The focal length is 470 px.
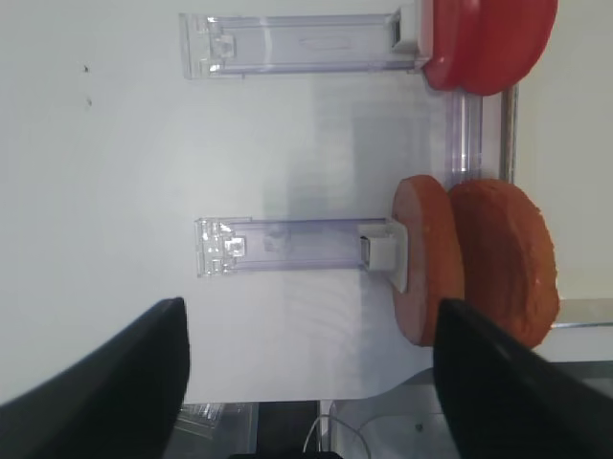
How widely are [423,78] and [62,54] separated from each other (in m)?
0.228

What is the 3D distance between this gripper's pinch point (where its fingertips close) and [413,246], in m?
0.132

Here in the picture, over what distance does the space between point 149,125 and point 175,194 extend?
1.84 inches

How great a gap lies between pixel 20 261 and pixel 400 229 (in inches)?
9.73

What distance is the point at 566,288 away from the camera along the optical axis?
32.2 cm

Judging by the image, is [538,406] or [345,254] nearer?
[538,406]

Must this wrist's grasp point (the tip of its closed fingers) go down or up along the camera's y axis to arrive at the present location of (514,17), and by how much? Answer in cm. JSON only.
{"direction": "up", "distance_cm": 12.0}

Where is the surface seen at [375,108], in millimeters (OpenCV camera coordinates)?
(44, -65, 304)

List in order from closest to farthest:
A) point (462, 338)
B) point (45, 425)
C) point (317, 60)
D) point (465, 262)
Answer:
point (45, 425)
point (462, 338)
point (465, 262)
point (317, 60)

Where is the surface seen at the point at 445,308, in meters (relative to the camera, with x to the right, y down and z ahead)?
(0.032, 0.023, 0.109)

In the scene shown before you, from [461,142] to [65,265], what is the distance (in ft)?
0.895

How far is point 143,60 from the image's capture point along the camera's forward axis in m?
0.297

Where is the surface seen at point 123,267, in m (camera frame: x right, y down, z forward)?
(-0.123, 0.039, 0.313)

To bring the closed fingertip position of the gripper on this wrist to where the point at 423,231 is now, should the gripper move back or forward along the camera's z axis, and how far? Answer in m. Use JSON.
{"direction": "forward", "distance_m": 0.105}

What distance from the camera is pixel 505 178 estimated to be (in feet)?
1.018

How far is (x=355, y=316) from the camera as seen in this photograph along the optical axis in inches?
12.62

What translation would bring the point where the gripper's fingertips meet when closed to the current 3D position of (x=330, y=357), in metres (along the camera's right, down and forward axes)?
(0.015, 0.075, 0.203)

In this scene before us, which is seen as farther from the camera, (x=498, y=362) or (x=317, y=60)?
(x=317, y=60)

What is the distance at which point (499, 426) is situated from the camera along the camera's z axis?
0.084m

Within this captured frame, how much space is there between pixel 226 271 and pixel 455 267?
0.514 feet

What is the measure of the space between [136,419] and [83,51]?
0.270 m

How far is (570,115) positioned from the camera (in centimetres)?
30.7

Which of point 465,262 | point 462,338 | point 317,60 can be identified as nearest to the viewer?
point 462,338

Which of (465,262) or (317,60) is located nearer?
(465,262)

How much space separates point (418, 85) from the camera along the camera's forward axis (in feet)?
0.996

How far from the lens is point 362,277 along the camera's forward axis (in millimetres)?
317

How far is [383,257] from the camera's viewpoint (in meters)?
0.271
